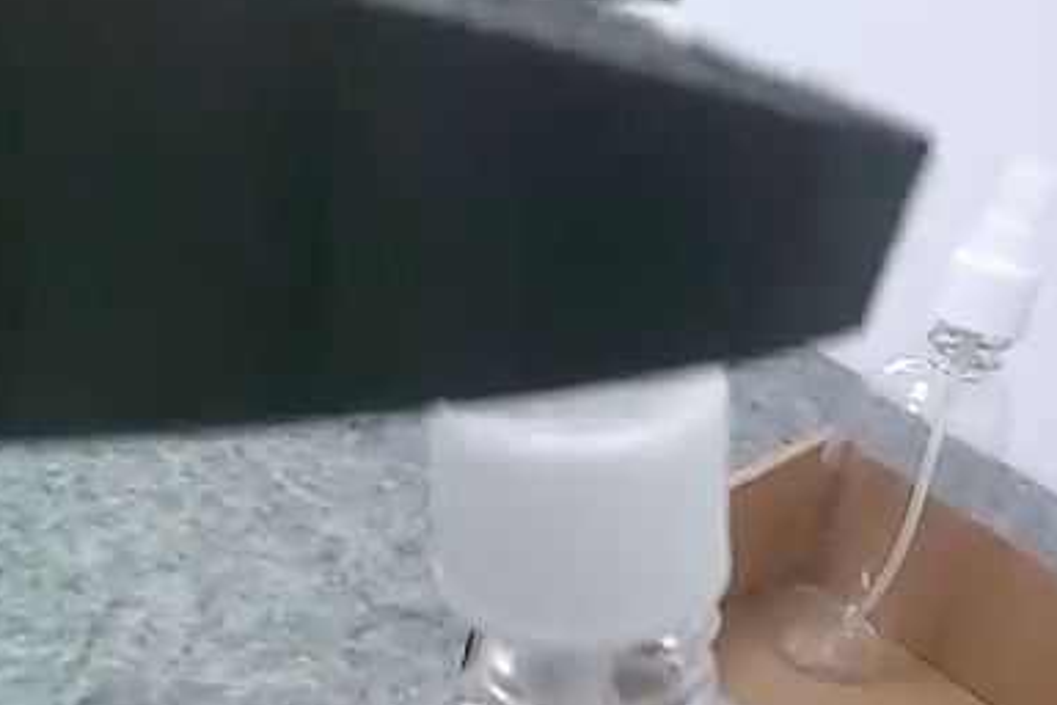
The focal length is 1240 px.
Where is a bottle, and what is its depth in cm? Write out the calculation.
Location: (948, 384)
Opposite edges: (822, 675), (1046, 163)
Size in the image = sqrt((1046 - 822)^2 + (675 - 163)^2) = 559 px
Real size: about 14.9 cm
Distance = focal length * real size / size in the image = 1240 * 14.9 / 559 = 33.1 cm
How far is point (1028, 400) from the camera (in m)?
0.486
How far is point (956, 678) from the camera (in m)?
0.365
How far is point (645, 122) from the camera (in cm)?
4.3
